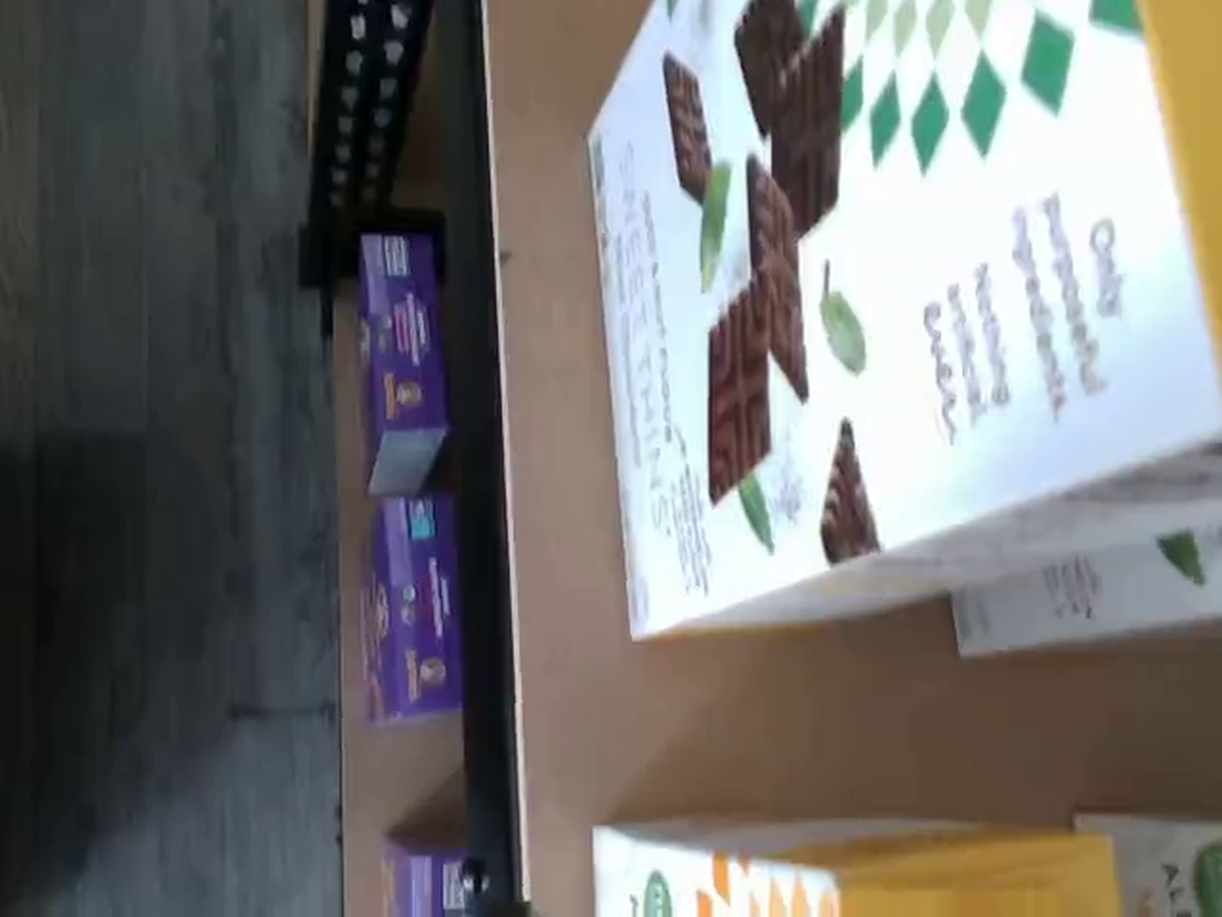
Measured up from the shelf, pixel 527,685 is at 0 millimetres.
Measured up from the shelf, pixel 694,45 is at 84 millimetres.
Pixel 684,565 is 48 millimetres above the shelf.
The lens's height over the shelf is 284 millimetres.
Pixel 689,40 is 81 millimetres above the shelf.
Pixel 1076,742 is 0 millimetres above the shelf.
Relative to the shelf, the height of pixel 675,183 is 67 millimetres.
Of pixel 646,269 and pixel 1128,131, pixel 1128,131 is higher.
